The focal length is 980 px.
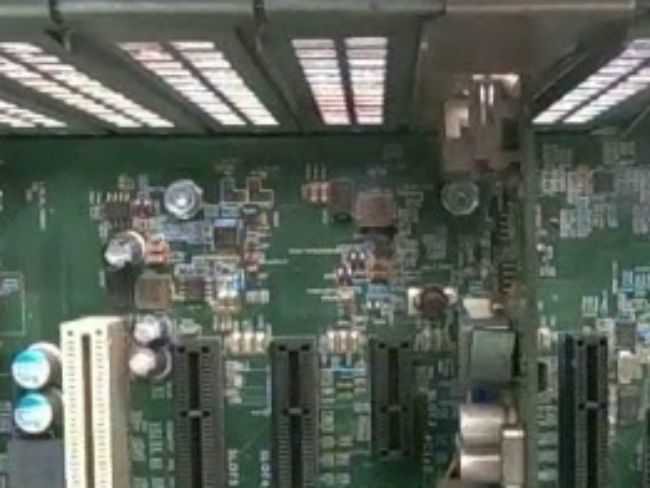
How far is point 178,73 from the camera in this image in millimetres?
139

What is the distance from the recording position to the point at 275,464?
0.688 ft

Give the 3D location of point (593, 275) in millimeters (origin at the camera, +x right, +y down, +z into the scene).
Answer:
(58, 7, 206)

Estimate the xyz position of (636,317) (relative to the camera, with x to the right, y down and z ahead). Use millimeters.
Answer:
(67, 16, 206)

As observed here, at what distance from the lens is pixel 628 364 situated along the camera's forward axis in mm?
205

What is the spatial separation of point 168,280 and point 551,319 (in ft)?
0.268

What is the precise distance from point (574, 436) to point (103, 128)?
4.56 inches

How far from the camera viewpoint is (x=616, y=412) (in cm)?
20.6

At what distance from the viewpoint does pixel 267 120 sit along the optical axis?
0.192m

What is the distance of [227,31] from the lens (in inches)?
4.39

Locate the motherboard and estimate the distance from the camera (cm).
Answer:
[362, 407], 20.9 cm

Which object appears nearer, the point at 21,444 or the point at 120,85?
the point at 120,85

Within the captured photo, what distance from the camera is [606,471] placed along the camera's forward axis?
0.665 ft

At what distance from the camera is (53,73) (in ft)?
0.454

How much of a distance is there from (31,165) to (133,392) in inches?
2.05

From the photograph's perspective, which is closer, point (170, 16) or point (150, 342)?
point (170, 16)

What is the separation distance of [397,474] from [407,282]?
41mm

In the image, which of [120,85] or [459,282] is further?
[459,282]
